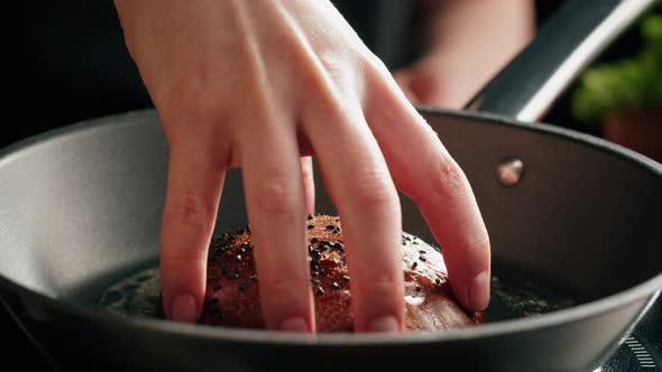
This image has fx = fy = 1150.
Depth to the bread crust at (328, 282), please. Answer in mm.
~385 millimeters
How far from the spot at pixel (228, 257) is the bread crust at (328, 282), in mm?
~43 millimeters
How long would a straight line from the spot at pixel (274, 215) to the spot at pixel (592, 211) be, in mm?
~177 millimeters
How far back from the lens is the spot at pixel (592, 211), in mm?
~461 millimeters
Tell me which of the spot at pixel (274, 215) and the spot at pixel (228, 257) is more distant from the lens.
the spot at pixel (228, 257)
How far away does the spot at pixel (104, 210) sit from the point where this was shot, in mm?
~467 millimeters
